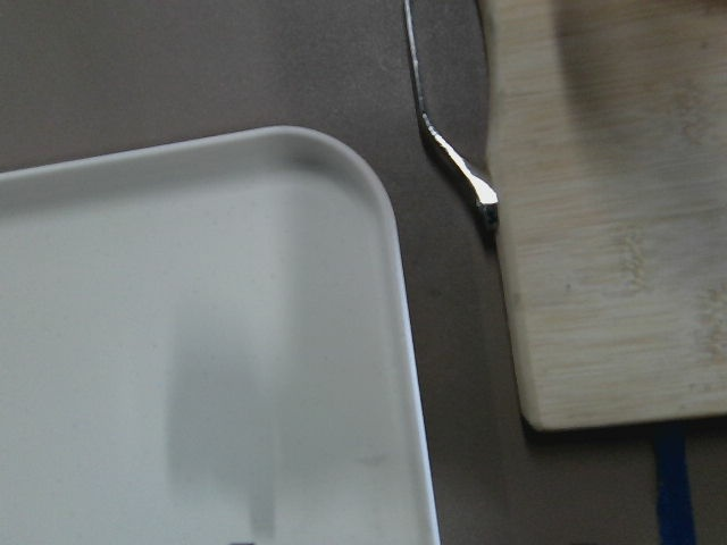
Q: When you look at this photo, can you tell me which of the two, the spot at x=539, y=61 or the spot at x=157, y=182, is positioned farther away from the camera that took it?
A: the spot at x=157, y=182
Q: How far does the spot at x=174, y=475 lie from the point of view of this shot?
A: approximately 16.9 cm
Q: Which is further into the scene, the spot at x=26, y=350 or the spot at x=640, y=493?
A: the spot at x=26, y=350
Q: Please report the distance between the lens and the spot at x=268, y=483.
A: approximately 16.5 cm
